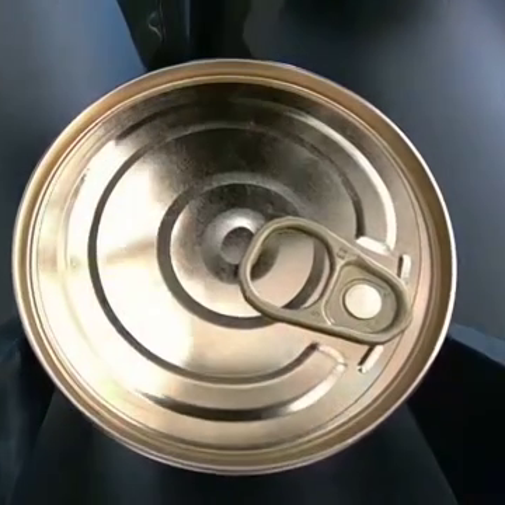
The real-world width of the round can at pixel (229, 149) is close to 8 cm.
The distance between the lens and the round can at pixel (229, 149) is 9 cm.
